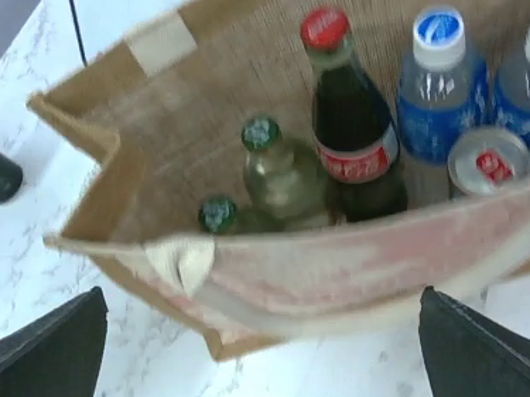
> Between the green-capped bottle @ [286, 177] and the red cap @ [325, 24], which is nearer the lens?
The red cap
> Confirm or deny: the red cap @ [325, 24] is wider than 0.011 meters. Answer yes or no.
Yes
